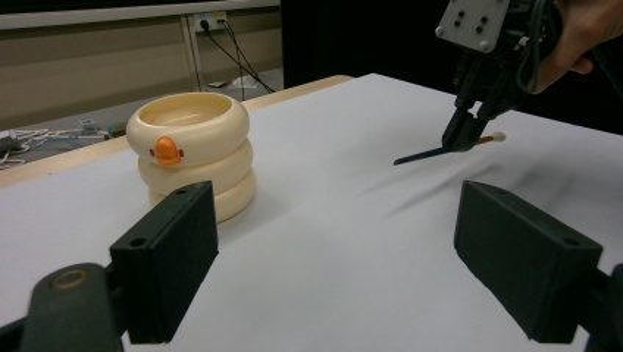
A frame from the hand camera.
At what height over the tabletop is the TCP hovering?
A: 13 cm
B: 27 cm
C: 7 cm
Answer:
A: 13 cm
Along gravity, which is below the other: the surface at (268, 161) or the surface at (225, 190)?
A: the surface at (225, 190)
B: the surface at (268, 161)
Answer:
B: the surface at (268, 161)
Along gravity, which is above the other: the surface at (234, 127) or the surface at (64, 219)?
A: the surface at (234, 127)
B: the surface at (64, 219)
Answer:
A: the surface at (234, 127)
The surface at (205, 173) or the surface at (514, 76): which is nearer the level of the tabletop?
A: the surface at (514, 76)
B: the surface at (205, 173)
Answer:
B: the surface at (205, 173)
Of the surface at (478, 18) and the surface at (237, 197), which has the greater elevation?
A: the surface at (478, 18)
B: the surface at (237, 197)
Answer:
A: the surface at (478, 18)
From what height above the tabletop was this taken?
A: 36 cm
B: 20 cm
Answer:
B: 20 cm
